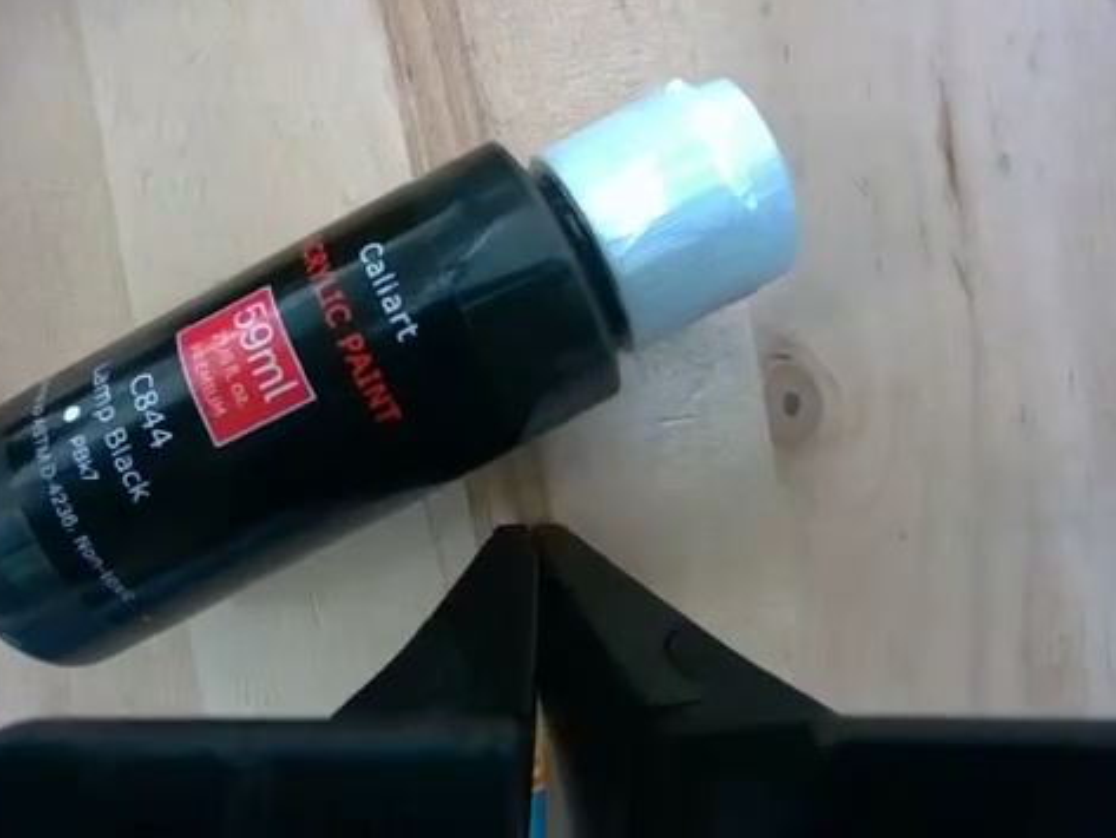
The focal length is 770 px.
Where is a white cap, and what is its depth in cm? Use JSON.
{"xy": [680, 187], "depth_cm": 7.4}
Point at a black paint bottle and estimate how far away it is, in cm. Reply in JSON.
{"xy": [293, 414], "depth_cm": 6.9}
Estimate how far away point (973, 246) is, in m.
0.10
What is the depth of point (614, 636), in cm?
7.2
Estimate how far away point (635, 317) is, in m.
0.07
